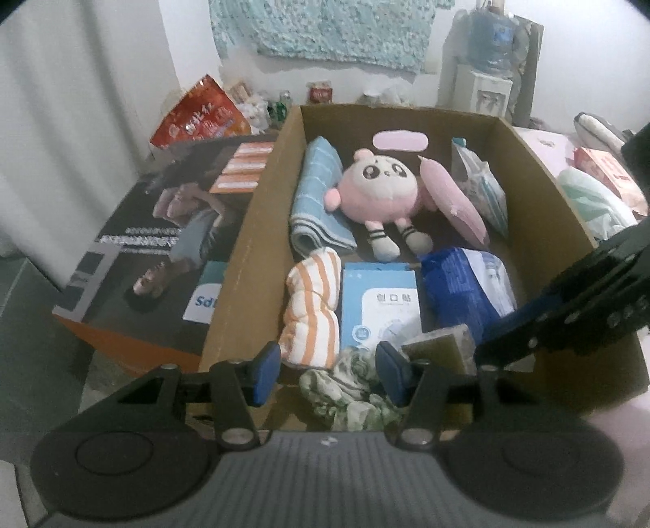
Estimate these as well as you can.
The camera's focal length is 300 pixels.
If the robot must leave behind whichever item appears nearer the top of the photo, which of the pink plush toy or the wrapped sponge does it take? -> the wrapped sponge
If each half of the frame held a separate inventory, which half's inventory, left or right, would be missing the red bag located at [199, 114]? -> right
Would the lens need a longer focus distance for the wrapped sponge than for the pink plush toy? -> no
